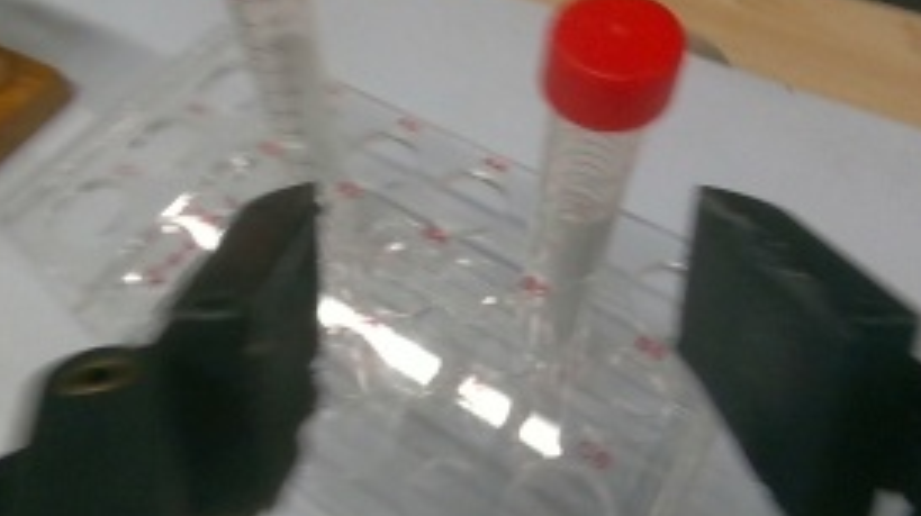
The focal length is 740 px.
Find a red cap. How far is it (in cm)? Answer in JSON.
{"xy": [619, 35], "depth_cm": 10.8}
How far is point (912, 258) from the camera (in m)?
0.229
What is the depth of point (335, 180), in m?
0.170
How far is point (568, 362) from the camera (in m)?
0.138
